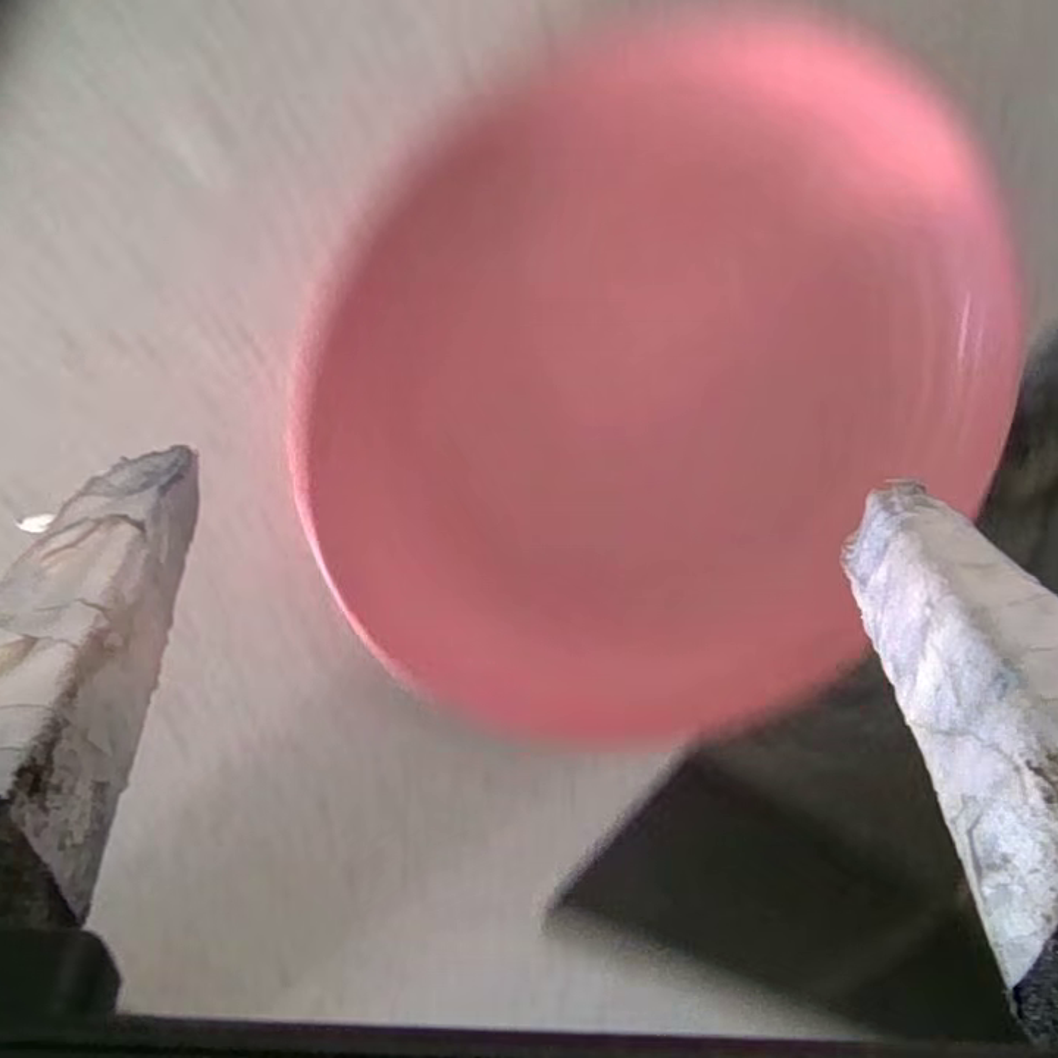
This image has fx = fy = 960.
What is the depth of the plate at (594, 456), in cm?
26.7
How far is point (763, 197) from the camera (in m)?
0.267
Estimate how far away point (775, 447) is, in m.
0.304
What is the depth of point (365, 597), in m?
0.292
